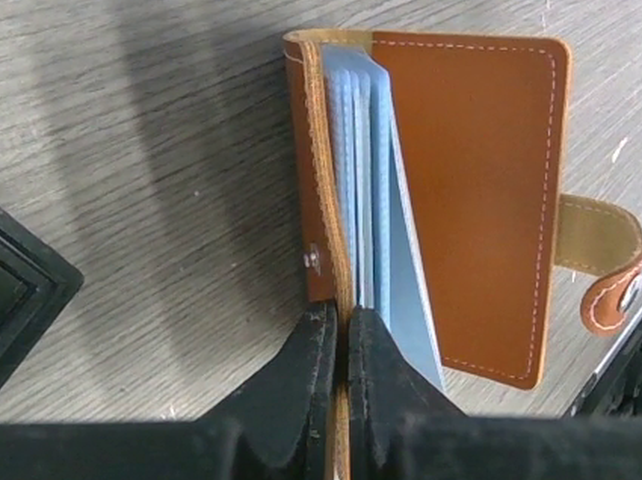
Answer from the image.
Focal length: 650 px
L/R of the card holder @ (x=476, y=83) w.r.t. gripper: right
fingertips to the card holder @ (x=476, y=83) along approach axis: 60mm
